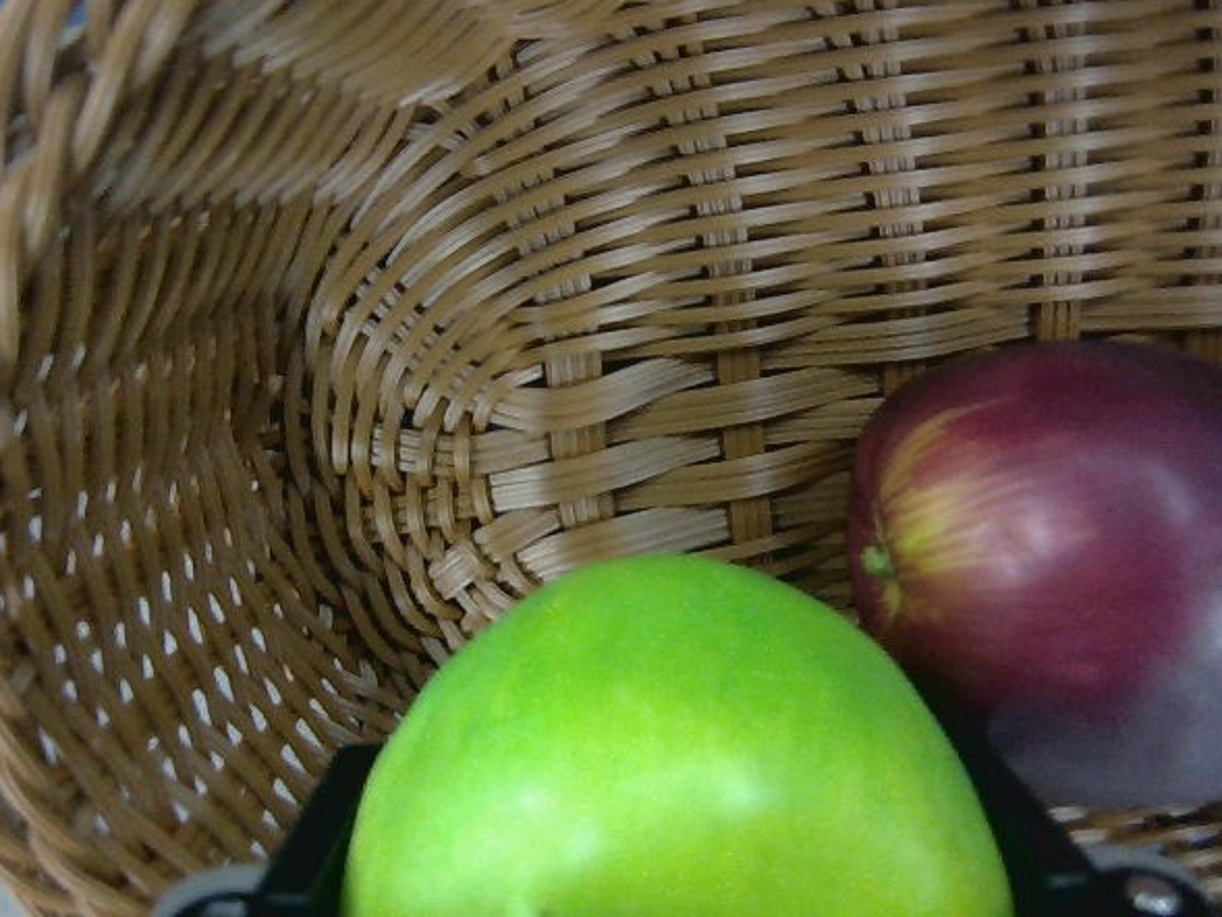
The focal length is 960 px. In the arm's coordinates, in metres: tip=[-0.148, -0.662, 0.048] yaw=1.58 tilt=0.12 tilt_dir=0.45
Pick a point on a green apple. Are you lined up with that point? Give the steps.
Green apple: pixel (675, 739)
Spot straight below the gripper: (626, 650)
Error right in the picture ≈ -0.002 m
Error up in the picture ≈ 0.030 m (measured in the arm's xy plane; from this camera angle, the point appears below the landing spot)
Picture right, in the arm's axes = (cos(yaw), sin(yaw)) = (cos(1.58), sin(1.58)) = (-0.009, 1.000)
Picture up, in the arm's axes = (-sin(yaw), cos(yaw)) = (-1.000, -0.009)
Move = error right · picture right + error up · picture up = -0.002 · (-0.009, 1.000) + 0.030 · (-1.000, -0.009) = (-0.030, -0.002) m
New position = tip + move = (-0.148, -0.662) + (-0.030, -0.002) = (-0.178, -0.664) m
Distance to move = √((-0.030)² + (-0.002)²) = 0.030 m
Lined up (within 0.02 m)? 0.030 ≥ 0.02, so no
